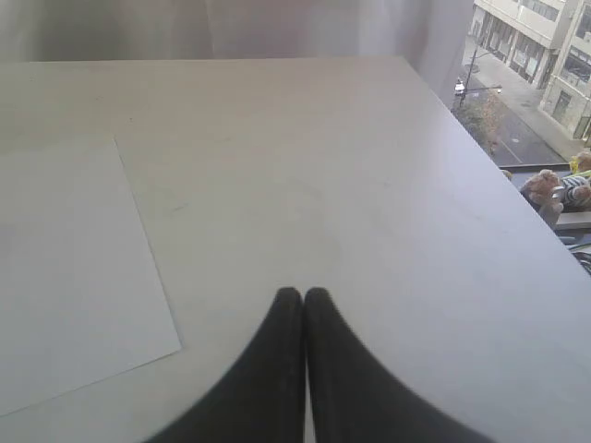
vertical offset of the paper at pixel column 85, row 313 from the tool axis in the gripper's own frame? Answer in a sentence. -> Shift 4 inches down.
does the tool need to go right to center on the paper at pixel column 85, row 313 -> no
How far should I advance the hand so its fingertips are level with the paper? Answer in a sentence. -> I'd say 7 inches.
